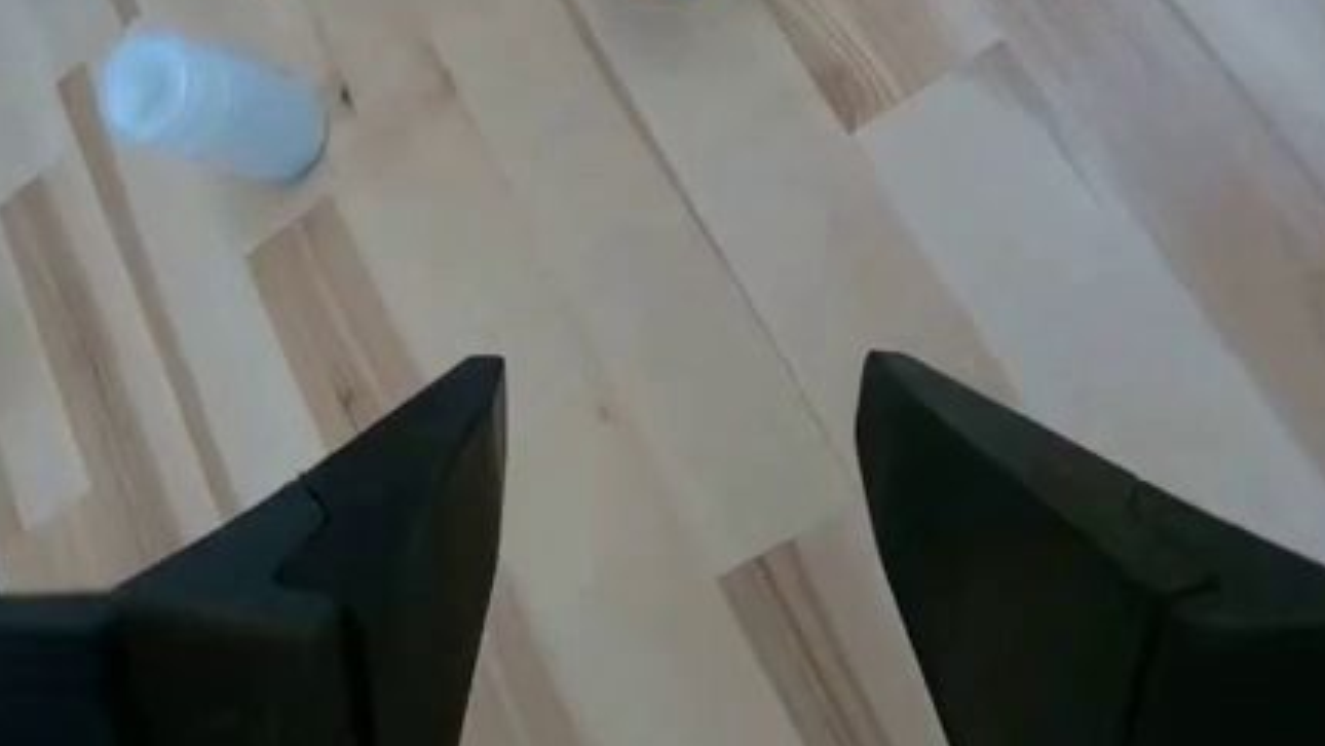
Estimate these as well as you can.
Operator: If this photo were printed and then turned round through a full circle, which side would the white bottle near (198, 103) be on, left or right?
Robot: Left
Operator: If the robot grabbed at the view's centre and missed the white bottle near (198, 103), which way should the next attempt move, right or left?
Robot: Left
